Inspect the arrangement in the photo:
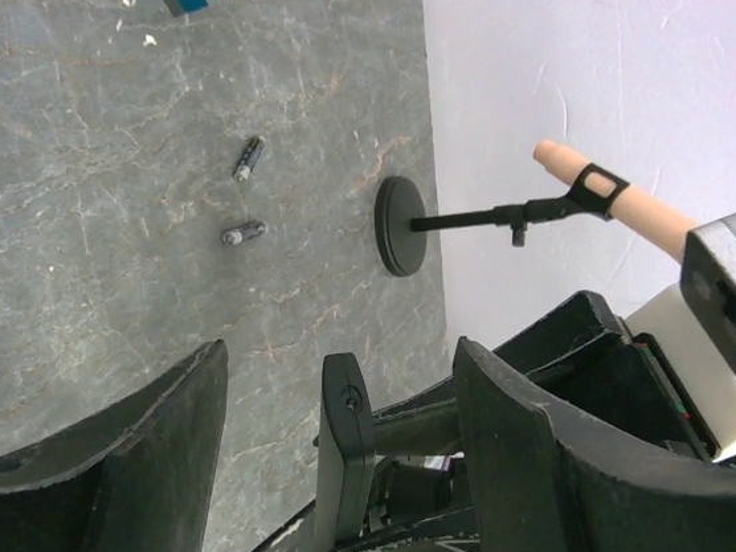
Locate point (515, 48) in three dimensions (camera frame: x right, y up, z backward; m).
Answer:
(0.203, 0.315, -0.797)

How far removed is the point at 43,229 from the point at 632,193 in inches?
19.01

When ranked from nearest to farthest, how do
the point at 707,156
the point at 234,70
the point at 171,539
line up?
the point at 171,539, the point at 234,70, the point at 707,156

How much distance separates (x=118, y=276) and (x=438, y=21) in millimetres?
657

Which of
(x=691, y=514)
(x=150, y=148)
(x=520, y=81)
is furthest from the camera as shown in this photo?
(x=520, y=81)

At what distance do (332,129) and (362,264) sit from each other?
137 millimetres

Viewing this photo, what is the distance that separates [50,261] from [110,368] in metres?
0.067

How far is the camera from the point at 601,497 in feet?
0.217

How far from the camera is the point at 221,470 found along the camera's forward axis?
384 millimetres

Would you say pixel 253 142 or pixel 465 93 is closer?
pixel 253 142

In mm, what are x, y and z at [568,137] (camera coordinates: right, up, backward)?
(269, 187, -778)

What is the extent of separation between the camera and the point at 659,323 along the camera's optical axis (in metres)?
0.215

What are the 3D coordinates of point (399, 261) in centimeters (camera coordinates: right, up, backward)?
(3.3, 1.6, -63.4)

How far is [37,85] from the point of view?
0.908ft

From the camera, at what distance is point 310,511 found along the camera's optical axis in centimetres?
48.0

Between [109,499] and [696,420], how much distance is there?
192 millimetres

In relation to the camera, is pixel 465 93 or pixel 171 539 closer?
pixel 171 539

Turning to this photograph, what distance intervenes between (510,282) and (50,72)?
66.9 centimetres

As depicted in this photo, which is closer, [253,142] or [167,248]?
[167,248]

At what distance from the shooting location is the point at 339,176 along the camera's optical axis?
1.802ft

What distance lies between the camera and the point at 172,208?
1.164 feet

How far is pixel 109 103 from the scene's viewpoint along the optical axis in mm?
314

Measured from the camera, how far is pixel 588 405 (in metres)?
0.214
